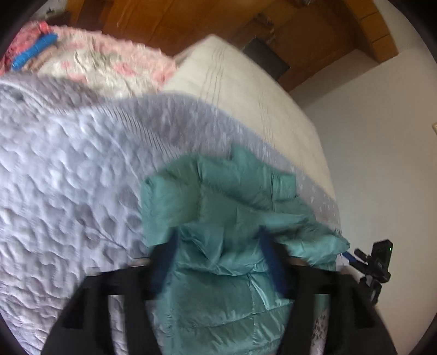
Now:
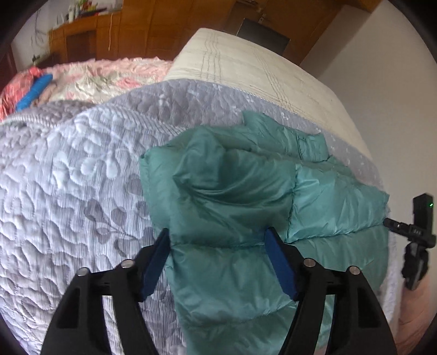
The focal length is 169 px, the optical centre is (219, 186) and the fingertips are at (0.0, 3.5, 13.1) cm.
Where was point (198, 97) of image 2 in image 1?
[196, 119]
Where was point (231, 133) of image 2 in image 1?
[220, 167]
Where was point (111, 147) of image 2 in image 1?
[109, 155]
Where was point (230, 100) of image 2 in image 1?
[223, 127]
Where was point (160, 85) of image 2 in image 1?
[166, 99]
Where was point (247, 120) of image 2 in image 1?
[234, 153]
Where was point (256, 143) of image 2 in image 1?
[239, 181]
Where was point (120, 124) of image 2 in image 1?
[123, 133]
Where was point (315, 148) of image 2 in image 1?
[285, 188]
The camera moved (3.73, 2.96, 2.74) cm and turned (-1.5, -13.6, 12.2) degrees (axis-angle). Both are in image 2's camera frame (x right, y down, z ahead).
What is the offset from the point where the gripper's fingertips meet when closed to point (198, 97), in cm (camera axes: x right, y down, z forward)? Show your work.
Match in image 1: (196, 119)
Lens distortion: large, but it has little effect on this depth
Corrected for the turn = (196, 119) rotated by (1.5, 13.6, -12.2) degrees = (222, 117)
Disparity in x = 222 - 198 = 24 px
Pixels from centre = 222 - 219 = 3 px
Depth = (focal length × move right - pixels from centre × move ahead) / disparity = (169 × 3.73 - 3 × 2.74) / 24 = (630.37 - 8.22) / 24 = 622.15 / 24 = 25.9 cm
Right of the camera ≈ -3.7 cm
Down from the camera ≈ -15.3 cm
From the fingertips = (right, down, depth) - fingertips = (-3.7, -15.3, 25.9) - (0.0, 3.5, 13.1) = (-3.7, -18.8, 12.8) cm
Between the fingers? no
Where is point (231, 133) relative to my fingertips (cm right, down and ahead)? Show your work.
Match in image 1: (220, 167)
Lens distortion: small
Corrected for the turn = (220, 167) rotated by (1.5, 13.6, -12.2) degrees = (256, 158)
Disparity in x = 256 - 231 = 25 px
Pixels from centre = 256 - 219 = 37 px
Depth = (focal length × move right - pixels from centre × move ahead) / disparity = (169 × 3.73 - 37 × 2.74) / 25 = (630.37 - 101.38) / 25 = 528.99 / 25 = 21.2 cm
Right of the camera ≈ 1.5 cm
Down from the camera ≈ -6.9 cm
From the fingertips = (right, down, depth) - fingertips = (1.5, -6.9, 21.2) - (0.0, 3.5, 13.1) = (1.5, -10.4, 8.1) cm
Between the fingers? no
